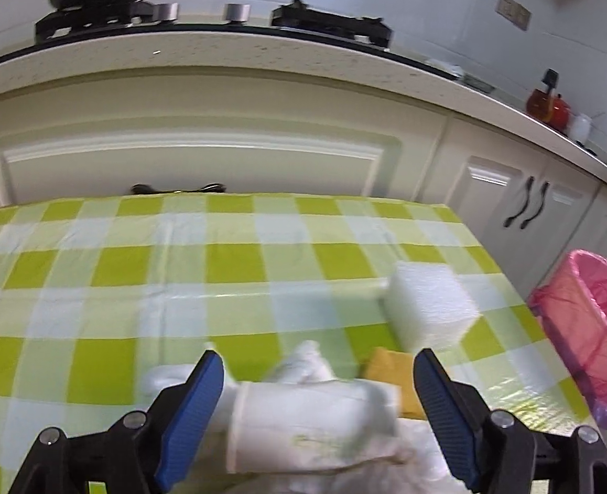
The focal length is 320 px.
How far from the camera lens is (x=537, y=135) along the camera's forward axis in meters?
0.426

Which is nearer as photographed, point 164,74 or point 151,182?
point 164,74

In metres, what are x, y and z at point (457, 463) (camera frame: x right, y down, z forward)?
(0.041, 0.057, 0.065)

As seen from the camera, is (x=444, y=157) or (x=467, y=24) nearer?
(x=444, y=157)

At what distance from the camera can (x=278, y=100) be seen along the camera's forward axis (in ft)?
1.191

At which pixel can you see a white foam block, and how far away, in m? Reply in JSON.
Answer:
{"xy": [427, 306], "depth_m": 0.234}

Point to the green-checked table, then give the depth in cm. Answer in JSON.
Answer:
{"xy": [110, 295], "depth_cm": 24.7}

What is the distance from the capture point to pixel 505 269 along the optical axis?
2.327ft

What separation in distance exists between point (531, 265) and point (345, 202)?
0.655 meters

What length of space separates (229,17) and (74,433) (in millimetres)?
482

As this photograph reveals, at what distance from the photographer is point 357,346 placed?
0.255 metres

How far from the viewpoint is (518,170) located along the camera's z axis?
1.670 ft

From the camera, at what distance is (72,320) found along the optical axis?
0.218 m

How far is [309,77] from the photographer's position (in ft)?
1.139

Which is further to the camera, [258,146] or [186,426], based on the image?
[258,146]

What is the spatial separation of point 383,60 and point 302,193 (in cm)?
21.6

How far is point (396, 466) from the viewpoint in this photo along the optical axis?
0.130 m

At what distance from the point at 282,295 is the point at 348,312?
2.40 inches

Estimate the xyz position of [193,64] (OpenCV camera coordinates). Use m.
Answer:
(-0.118, -0.196, 0.292)

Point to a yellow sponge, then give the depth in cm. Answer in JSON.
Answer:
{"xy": [393, 375], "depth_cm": 20.4}

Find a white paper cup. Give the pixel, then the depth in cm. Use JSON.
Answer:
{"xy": [304, 424], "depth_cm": 14.1}
